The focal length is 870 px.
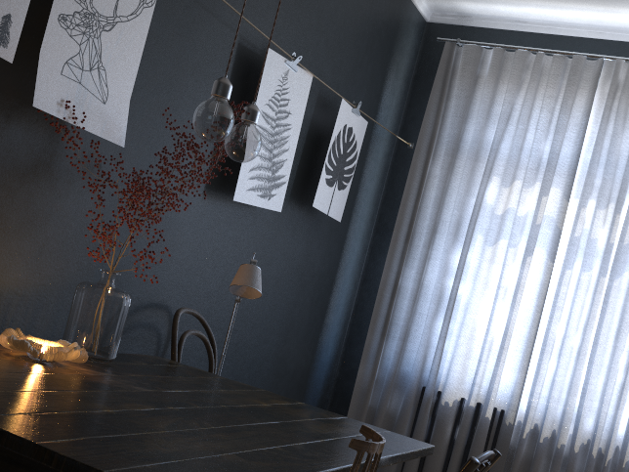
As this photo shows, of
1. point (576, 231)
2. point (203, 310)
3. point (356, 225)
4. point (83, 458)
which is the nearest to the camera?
point (83, 458)

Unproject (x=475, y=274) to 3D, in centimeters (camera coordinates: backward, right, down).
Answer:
(-503, 92, 22)

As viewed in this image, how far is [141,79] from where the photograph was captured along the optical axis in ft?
10.1

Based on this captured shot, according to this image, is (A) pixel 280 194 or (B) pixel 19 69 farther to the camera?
(A) pixel 280 194

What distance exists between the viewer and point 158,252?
3393 mm

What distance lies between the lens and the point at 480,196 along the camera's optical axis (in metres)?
5.06

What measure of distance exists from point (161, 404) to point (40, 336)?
81 centimetres

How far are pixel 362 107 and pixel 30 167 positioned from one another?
8.51ft

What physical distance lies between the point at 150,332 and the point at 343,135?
1.60m

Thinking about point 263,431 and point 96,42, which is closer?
point 263,431

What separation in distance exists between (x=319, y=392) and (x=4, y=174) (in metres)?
3.06

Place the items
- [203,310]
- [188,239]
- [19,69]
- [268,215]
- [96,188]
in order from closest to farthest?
[19,69]
[96,188]
[188,239]
[203,310]
[268,215]

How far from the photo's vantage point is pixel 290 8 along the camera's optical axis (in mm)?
3953

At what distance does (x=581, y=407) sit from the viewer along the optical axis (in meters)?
4.64

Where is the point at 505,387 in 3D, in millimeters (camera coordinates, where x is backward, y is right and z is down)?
(-4879, 1066, 848)

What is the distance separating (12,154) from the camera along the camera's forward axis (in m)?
2.59

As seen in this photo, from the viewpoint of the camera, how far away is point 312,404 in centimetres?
518

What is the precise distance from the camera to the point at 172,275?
3.51 m

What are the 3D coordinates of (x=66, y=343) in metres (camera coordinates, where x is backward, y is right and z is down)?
(-2.54, -0.74, 0.32)

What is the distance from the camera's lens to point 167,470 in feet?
5.16

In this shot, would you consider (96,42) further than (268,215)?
No

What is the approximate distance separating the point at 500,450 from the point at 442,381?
0.50 m

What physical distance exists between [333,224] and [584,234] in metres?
1.37
